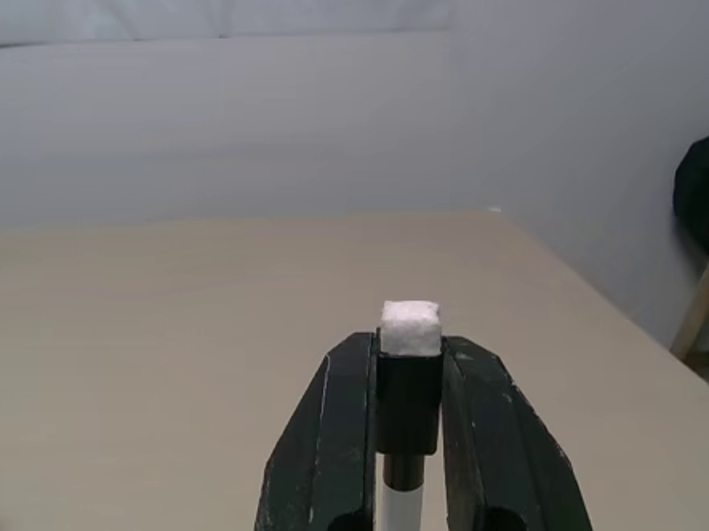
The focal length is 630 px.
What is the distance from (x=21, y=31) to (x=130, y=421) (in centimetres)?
99.3

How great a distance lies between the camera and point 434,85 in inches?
52.27

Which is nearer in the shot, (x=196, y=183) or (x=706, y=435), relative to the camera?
(x=706, y=435)

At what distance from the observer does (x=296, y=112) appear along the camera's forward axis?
1.306 meters

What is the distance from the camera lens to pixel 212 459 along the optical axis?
0.442 metres

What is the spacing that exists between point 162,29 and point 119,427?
95.0 cm

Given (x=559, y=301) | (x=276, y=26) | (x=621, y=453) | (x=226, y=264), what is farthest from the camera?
(x=276, y=26)

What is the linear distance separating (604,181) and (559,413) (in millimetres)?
1114

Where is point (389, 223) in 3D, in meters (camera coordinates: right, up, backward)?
(0.056, 0.067, -1.011)

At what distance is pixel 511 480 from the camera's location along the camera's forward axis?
81 mm

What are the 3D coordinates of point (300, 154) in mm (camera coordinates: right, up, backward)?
(-114, 233, -1340)

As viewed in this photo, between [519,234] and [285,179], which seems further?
[285,179]

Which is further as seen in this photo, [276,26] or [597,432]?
[276,26]

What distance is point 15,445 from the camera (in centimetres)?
45.9

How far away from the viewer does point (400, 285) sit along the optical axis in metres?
0.749

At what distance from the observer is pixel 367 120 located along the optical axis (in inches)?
52.52

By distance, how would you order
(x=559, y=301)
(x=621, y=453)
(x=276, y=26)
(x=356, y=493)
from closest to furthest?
(x=356, y=493)
(x=621, y=453)
(x=559, y=301)
(x=276, y=26)

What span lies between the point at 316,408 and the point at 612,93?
1.467 meters

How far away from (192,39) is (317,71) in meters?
0.248

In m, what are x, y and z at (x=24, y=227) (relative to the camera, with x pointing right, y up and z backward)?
(-0.539, 0.062, -1.019)

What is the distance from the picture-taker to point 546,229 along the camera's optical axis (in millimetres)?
1506

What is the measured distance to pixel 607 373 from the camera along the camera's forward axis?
1.798ft

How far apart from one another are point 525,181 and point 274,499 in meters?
1.440
